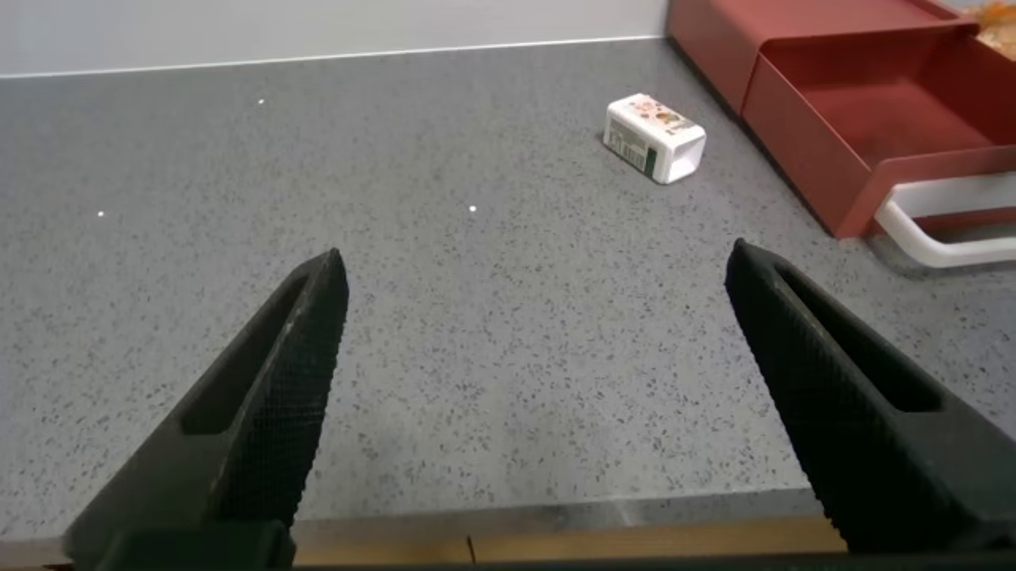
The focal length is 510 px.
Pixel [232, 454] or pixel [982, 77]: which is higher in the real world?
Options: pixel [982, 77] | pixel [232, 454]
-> pixel [232, 454]
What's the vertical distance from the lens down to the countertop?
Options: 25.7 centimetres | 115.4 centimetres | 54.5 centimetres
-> 25.7 centimetres
